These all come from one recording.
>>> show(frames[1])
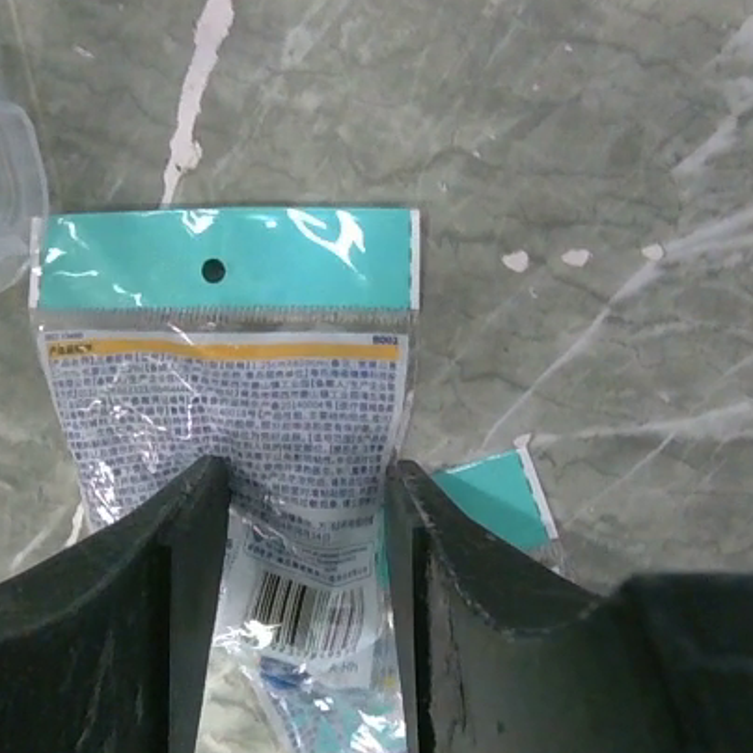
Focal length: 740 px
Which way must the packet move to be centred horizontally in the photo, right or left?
Right.
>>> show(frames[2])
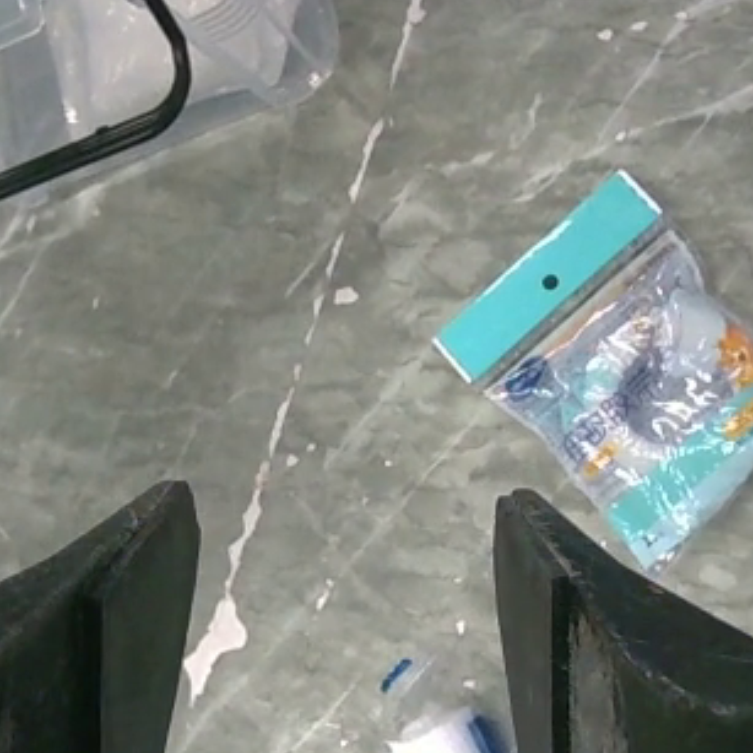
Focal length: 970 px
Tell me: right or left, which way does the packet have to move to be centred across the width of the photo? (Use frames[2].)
Left.
